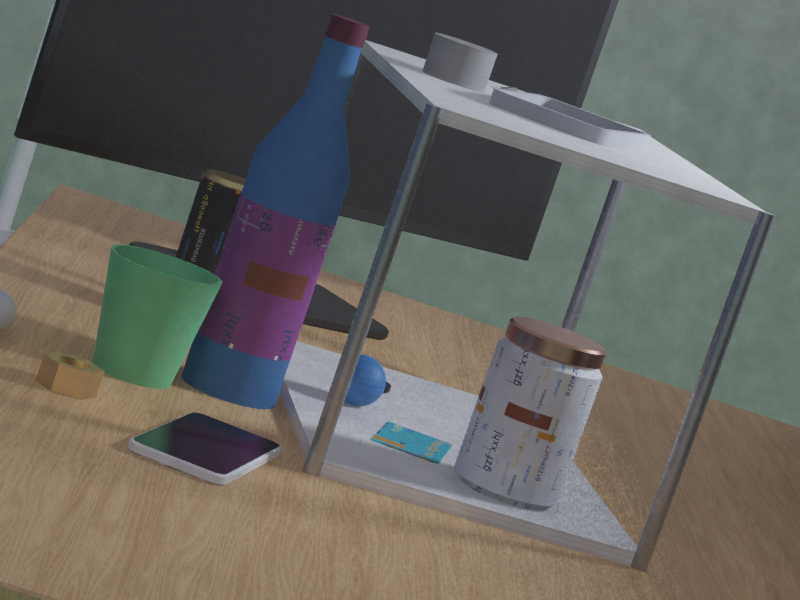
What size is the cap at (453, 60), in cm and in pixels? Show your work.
True size ≈ 5.0 cm
Edges: (429, 52), (490, 72)
Size in the image = √((490 − 429)² + (72 − 52)²) = 64 px
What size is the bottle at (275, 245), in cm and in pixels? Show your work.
True size ≈ 30.3 cm
Edges: (225, 400), (350, 19)
Size in the image = √((350 − 225)² + (400 − 19)²) = 401 px
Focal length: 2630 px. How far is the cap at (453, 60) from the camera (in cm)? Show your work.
Depth = focal length × true size / size in the image = 2630 × 5.0 / 64 = 205.5 cm
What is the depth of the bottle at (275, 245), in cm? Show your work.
Depth = focal length × true size / size in the image = 2630 × 30.3 / 401 = 198.7 cm
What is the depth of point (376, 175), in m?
2.494
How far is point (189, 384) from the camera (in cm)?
200.8
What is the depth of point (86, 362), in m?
1.874
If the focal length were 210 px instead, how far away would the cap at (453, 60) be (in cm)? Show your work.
Depth = focal length × true size / size in the image = 210 × 5.0 / 64 = 16.4 cm
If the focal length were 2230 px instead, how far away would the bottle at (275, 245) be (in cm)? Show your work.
Depth = focal length × true size / size in the image = 2230 × 30.3 / 401 = 168.5 cm
